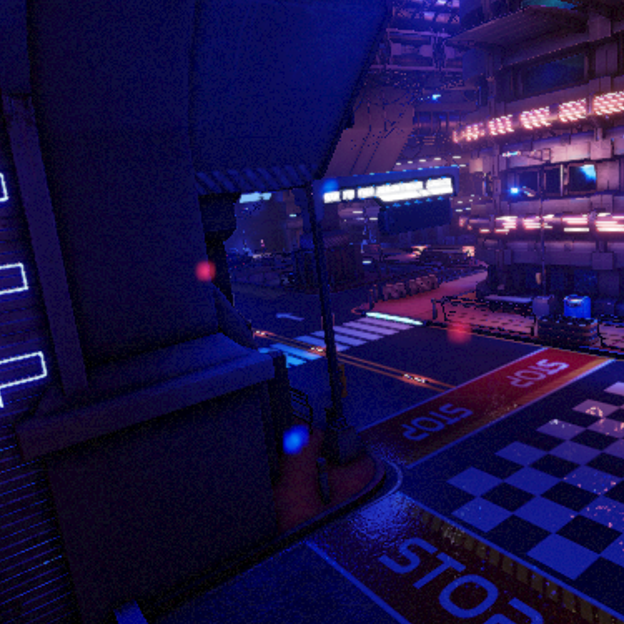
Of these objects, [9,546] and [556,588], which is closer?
[9,546]

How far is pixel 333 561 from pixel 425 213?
9267 millimetres

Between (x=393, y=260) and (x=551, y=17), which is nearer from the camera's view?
(x=551, y=17)

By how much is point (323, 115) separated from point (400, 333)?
577 inches

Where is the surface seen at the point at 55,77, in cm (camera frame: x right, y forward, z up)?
(-391, 803, 359)

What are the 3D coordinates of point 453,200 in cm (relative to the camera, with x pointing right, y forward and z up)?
(1486, 5553, 1178)

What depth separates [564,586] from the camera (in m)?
9.33

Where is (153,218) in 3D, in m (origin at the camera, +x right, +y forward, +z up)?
(-2.83, 9.51, 1.68)

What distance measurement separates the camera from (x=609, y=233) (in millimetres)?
22347

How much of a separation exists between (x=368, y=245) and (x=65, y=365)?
50.4 metres

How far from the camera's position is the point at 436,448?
47.7 ft

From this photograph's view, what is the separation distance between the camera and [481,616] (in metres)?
8.93

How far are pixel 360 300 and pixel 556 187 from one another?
45.6 ft

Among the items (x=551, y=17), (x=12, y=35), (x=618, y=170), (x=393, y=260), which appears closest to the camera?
(x=12, y=35)

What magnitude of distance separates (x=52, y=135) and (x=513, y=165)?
73.8 ft

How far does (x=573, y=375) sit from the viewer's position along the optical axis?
18.3m

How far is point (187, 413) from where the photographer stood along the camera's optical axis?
388 inches

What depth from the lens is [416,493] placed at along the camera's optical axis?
1259 cm

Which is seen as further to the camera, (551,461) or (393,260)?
(393,260)

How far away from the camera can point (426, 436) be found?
15.3 m

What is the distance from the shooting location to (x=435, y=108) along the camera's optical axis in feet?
139

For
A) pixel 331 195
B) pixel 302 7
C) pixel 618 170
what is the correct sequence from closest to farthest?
pixel 302 7 < pixel 331 195 < pixel 618 170

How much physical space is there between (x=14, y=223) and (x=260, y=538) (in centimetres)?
755
